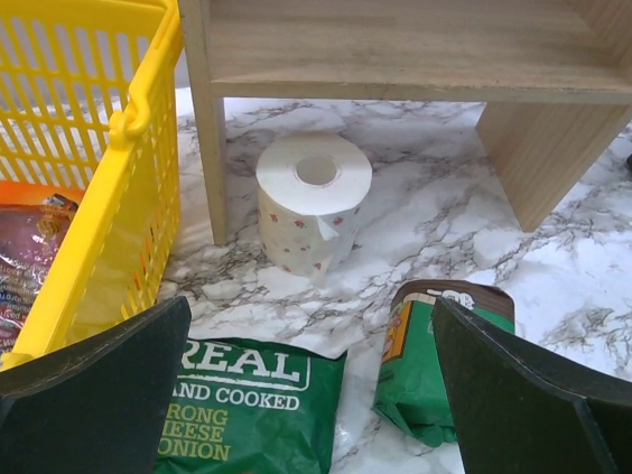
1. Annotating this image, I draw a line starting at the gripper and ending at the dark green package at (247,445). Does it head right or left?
left
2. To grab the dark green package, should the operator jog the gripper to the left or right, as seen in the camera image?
left
